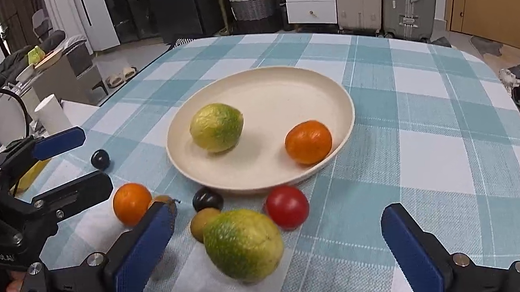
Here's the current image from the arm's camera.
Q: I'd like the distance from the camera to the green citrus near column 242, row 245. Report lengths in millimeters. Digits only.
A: 140
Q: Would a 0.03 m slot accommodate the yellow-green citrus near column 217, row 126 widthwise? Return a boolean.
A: false
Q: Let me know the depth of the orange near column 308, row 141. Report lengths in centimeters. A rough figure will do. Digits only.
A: 22
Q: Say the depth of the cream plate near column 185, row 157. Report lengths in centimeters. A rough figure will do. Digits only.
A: 26
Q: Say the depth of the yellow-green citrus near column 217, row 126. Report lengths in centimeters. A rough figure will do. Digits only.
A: 24
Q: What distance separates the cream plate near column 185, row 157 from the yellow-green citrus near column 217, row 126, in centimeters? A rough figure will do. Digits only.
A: 6
